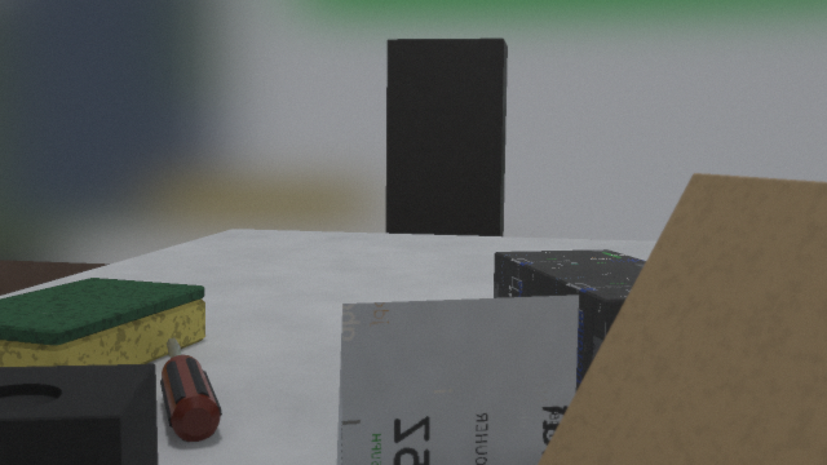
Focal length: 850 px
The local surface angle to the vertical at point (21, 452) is 0°.
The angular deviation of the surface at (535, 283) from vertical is 0°.
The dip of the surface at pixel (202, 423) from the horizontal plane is 89°.
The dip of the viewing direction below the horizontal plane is 7°.
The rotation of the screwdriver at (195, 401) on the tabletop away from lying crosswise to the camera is 70°.
